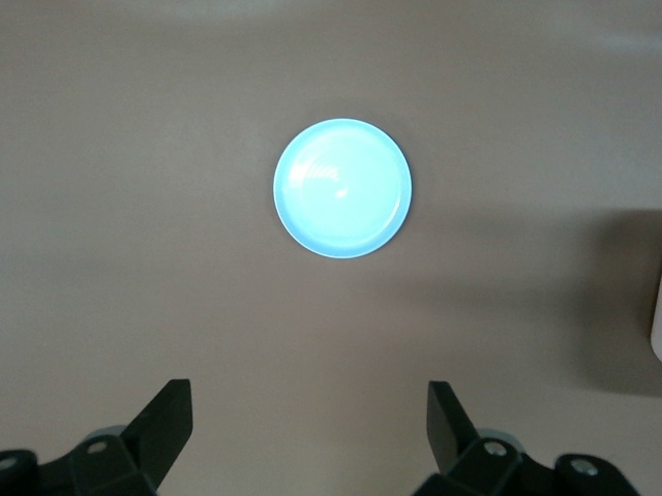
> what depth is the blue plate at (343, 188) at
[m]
Close to 0.549 m.
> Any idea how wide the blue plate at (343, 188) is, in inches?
7.4 in, roughly.
